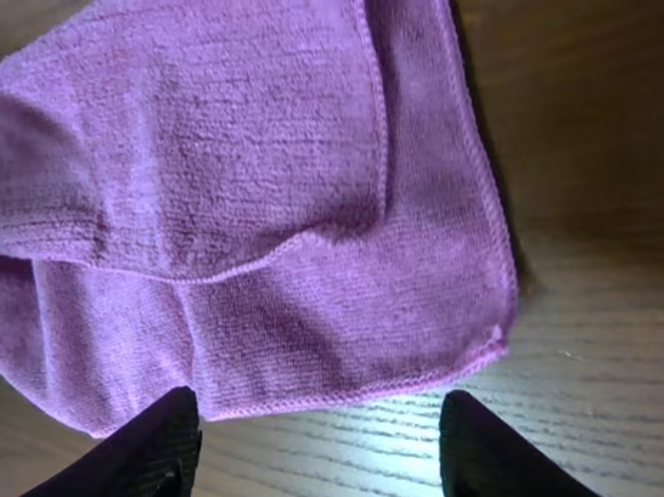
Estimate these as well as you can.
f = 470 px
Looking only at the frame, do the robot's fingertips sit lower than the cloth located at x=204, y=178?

Yes.

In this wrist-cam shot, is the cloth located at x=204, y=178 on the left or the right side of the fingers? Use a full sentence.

Relative to the end effector, the cloth located at x=204, y=178 falls on the left.

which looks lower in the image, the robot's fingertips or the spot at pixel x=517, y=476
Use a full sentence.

In the image, the spot at pixel x=517, y=476 appears lower than the robot's fingertips.

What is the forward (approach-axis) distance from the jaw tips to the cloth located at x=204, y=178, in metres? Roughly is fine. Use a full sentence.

The remaining forward travel before the fingers are even with the cloth located at x=204, y=178 is 0.10 metres.

